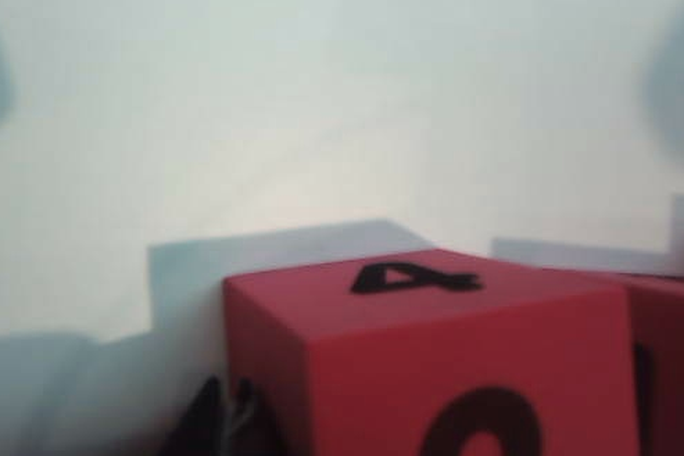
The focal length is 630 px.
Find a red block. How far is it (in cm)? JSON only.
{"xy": [432, 366], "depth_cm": 8.5}
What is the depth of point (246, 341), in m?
0.11
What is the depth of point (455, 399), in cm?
8.5
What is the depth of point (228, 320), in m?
0.12
